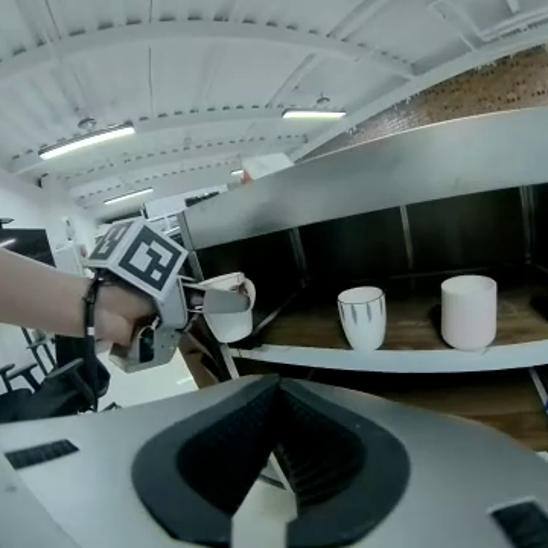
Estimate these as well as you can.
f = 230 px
estimated depth of the striped cup at (361, 315) - 33.9 cm.
the striped cup at (361, 315) width estimate - 7.3 cm.
the striped cup at (361, 315) major axis length - 10.9 cm.
sensor-to-white cylinder cup at (469, 312) distance - 26.9 cm.
Euclidean the white cylinder cup at (469, 312)–the striped cup at (361, 315) - 15.8 cm.
